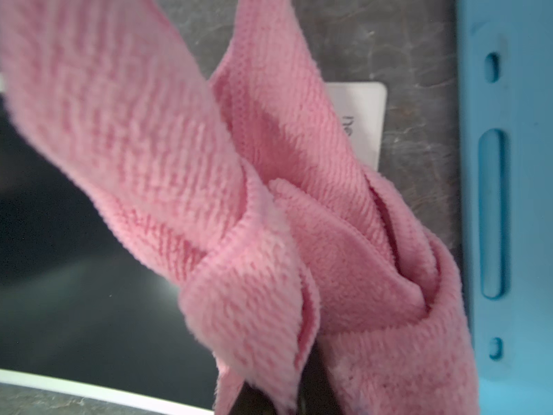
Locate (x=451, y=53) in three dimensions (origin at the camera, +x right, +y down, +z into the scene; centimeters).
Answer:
(6.7, -5.5, 8.5)

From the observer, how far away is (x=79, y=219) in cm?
11.6

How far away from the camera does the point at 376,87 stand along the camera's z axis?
0.293 feet

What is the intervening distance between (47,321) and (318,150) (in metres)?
0.162

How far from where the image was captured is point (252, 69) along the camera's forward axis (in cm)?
7.5

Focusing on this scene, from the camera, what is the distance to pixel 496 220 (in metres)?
0.088

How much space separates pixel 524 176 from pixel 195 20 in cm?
14.5

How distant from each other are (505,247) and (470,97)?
0.186ft

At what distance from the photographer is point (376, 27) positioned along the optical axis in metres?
0.088

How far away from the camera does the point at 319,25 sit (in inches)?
3.62

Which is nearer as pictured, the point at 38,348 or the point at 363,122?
the point at 363,122

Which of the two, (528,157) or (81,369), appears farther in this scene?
(81,369)

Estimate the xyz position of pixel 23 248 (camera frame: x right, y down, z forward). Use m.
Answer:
(-0.129, 0.020, 0.124)

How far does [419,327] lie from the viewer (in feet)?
0.246

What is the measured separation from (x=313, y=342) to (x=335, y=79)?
92 mm

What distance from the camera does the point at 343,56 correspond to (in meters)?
0.092

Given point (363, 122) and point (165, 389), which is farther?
point (165, 389)
